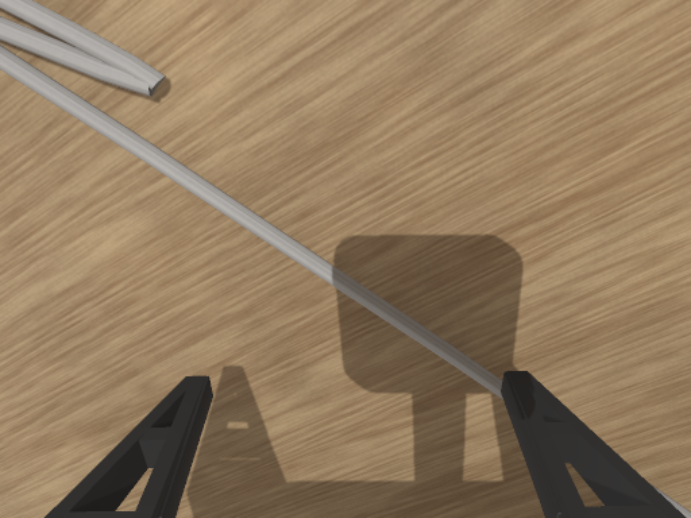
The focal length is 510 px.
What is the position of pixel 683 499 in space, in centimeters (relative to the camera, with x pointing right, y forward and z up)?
(10.7, 16.1, -7.7)

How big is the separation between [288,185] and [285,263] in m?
0.02

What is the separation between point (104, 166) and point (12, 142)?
0.02 metres

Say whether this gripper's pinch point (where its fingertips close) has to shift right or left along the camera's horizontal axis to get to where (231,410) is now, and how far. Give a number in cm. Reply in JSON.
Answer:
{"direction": "left", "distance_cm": 3.6}

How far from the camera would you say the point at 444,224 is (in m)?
0.12

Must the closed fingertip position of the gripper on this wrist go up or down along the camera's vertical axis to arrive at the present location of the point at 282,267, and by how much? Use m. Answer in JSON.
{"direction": "up", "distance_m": 0.027}

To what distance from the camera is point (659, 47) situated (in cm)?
9.7

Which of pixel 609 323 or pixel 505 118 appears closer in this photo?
pixel 505 118

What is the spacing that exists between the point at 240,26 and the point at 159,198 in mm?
42

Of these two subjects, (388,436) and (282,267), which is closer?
(282,267)

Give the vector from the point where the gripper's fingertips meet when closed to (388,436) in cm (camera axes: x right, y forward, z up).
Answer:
(1.0, 3.5, -2.4)

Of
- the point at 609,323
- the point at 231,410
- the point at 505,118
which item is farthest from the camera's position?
the point at 231,410

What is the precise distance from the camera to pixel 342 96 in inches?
4.07

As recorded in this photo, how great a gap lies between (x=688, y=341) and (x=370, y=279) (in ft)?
0.28

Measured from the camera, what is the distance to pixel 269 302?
0.13m

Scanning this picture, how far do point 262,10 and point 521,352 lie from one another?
0.10 m

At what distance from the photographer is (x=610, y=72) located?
99mm

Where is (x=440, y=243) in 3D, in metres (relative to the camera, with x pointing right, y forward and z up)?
(0.022, 0.119, 0.004)

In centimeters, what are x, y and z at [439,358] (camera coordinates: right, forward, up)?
(2.5, 13.6, -2.7)

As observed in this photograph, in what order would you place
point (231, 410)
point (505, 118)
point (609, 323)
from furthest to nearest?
point (231, 410) > point (609, 323) > point (505, 118)

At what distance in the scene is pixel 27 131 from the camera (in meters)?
0.11

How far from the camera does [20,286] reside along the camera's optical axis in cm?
13.0

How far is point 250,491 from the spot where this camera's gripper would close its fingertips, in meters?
0.08

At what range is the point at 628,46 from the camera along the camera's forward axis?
0.318 ft

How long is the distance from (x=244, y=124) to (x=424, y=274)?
54 mm

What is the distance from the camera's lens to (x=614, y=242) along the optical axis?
117 mm
